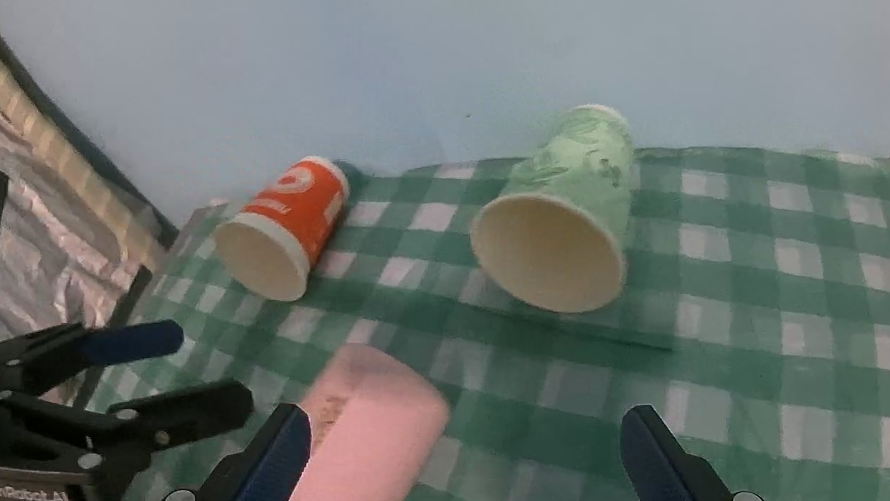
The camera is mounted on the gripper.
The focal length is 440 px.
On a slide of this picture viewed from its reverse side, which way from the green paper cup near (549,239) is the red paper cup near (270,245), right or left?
right

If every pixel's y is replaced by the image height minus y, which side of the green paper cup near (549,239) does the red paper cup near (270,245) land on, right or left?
left

